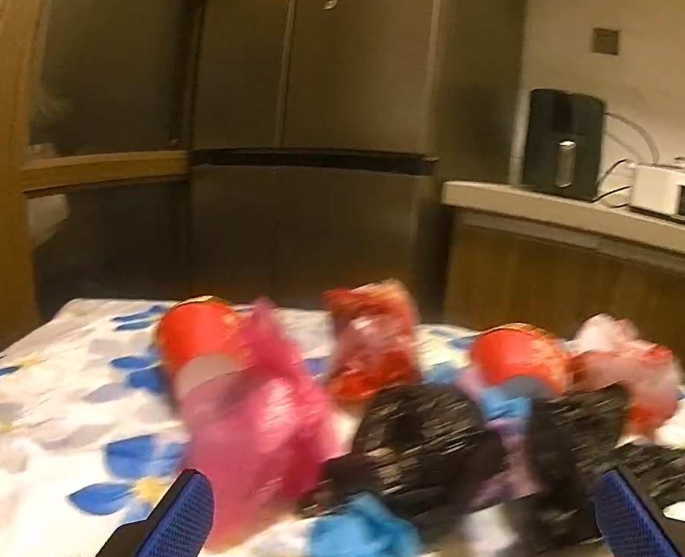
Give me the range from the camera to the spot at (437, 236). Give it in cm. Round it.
From where the picture was taken, the spot at (437, 236) is about 99 centimeters away.
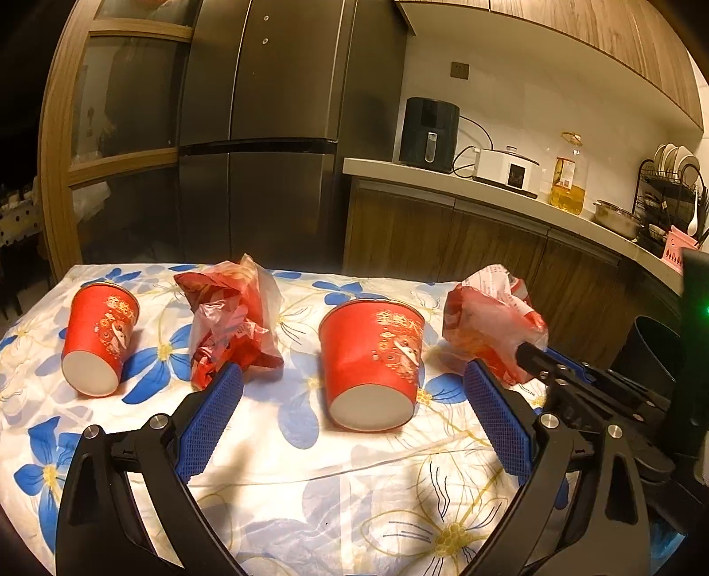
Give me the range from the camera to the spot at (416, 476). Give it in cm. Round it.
From where the picture was taken, the spot at (416, 476) is about 13 centimeters away.
